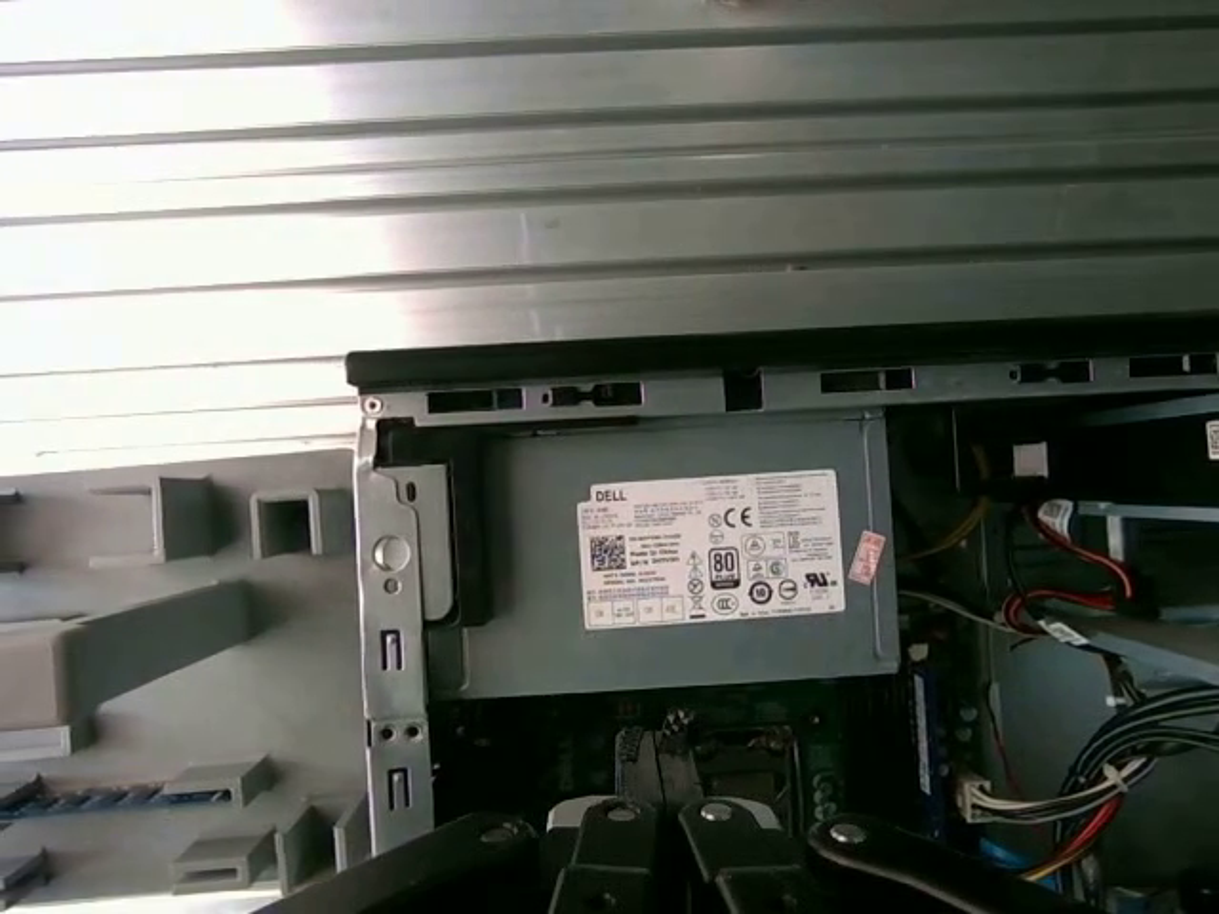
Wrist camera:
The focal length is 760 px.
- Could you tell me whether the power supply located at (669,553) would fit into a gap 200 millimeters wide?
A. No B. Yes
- B.
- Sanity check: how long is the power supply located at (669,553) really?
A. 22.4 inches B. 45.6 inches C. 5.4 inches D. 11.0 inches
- C.
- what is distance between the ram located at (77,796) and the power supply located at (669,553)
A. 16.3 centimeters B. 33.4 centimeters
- B.
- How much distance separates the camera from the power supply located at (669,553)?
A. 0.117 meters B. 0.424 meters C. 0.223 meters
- C.
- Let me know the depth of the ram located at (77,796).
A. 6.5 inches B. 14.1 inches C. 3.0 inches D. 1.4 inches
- B.
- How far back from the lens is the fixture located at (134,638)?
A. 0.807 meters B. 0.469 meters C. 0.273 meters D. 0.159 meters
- C.
